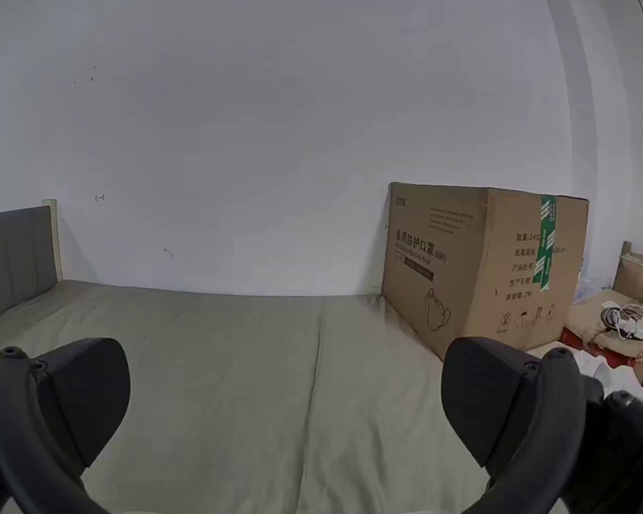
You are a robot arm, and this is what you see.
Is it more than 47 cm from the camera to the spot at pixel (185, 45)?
yep
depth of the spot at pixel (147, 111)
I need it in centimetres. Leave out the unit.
91.6
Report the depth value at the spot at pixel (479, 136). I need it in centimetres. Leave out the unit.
117.6
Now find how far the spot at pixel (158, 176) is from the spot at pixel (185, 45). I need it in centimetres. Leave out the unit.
57.5
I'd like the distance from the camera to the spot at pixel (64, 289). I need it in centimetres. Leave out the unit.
90.0
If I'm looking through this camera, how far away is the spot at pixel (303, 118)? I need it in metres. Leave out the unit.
1.048
